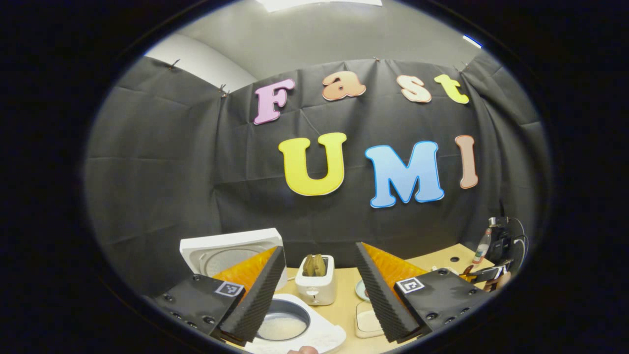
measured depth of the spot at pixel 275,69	180.8 centimeters
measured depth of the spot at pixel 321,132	77.8 centimeters
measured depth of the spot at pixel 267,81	86.1 centimeters
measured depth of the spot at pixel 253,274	9.0 centimeters
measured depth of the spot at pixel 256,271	9.5 centimeters
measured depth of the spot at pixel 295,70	81.6 centimeters
